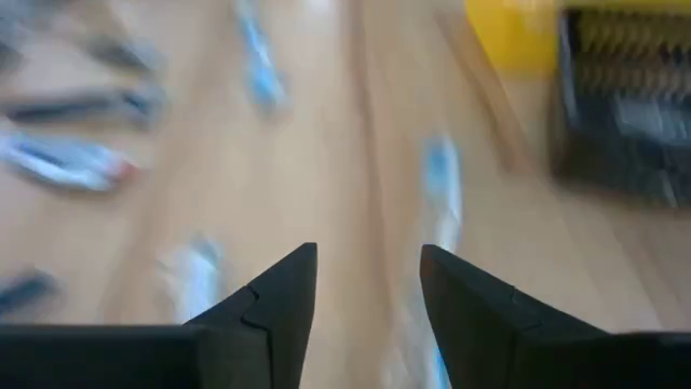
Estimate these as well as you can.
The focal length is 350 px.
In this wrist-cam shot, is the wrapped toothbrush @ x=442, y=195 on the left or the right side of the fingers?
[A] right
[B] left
A
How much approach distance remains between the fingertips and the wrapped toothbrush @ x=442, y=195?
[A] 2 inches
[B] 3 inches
B
